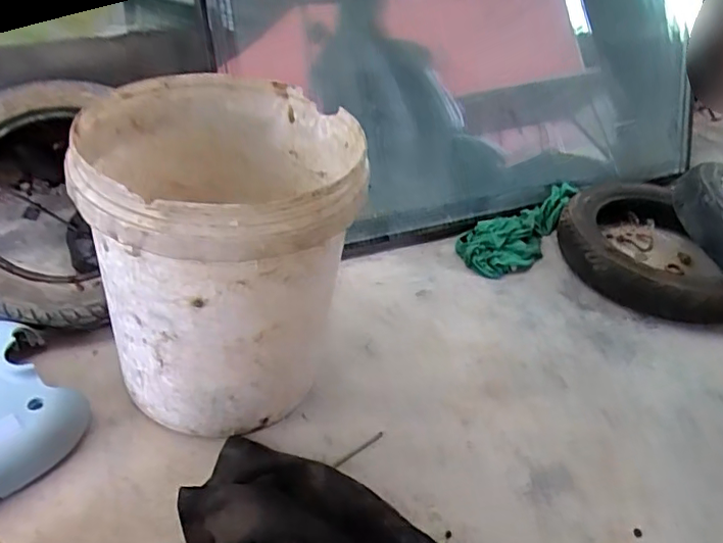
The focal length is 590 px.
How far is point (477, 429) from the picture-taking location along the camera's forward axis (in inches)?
31.04

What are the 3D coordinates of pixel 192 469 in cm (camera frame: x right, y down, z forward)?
(-20.0, 23.4, 69.8)

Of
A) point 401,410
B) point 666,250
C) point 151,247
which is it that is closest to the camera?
point 151,247

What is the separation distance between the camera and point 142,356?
0.666 meters

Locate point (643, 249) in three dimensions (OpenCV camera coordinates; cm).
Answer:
(56.7, -4.4, 118.3)

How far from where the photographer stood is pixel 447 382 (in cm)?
84.8

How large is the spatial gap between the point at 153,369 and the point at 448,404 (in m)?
0.392

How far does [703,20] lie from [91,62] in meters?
1.848

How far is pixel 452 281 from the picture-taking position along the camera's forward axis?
1.055 m

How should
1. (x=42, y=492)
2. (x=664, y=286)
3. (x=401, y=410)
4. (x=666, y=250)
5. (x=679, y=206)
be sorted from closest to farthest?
(x=42, y=492) → (x=401, y=410) → (x=664, y=286) → (x=679, y=206) → (x=666, y=250)

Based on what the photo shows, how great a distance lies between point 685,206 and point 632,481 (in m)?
0.550

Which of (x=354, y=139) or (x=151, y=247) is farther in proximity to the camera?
(x=354, y=139)

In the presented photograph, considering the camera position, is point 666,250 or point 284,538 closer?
point 284,538

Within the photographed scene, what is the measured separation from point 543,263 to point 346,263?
14.56 inches

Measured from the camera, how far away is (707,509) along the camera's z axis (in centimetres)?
73.4

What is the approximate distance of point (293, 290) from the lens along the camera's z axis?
2.040ft

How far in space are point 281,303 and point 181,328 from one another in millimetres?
106

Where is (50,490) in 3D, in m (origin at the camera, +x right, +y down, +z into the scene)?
(-0.362, 0.255, 0.686)

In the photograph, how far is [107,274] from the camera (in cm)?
61.1

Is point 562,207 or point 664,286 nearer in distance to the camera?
point 664,286

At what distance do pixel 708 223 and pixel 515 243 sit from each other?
318mm

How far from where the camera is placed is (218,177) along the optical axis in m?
0.838

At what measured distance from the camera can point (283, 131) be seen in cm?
77.4
